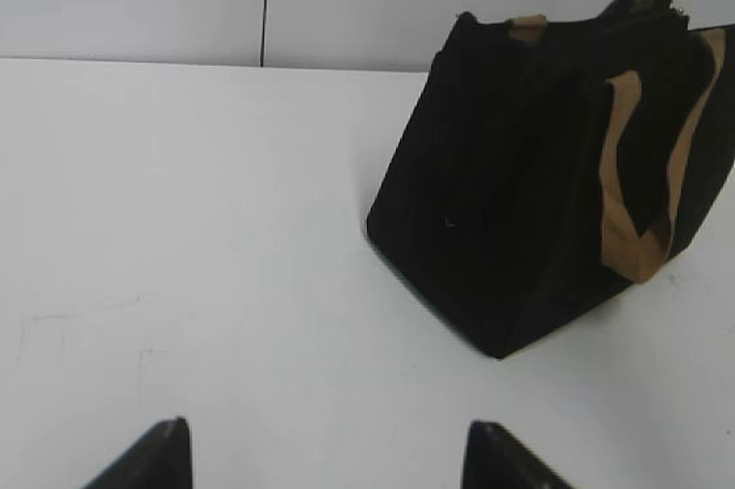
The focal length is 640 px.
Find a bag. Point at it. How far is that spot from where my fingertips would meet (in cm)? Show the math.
Where the fingertips would meet: at (329, 470), depth ~ 12.0 cm
Bag: at (560, 163), depth ~ 34.1 cm
Ahead = object depth - fingertip depth = 34.1 - 12.0 = 22.1 cm
Right of the fingertips ~ 12.5 cm
Down from the fingertips ~ -10.2 cm
Distance = sqrt(ahead**2 + right**2 + down**2) = sqrt(22.1**2 + 12.5**2 + (-10.2)**2) = 27.4 cm
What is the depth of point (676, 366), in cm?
43.7
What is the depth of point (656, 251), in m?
0.40
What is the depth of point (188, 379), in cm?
40.5
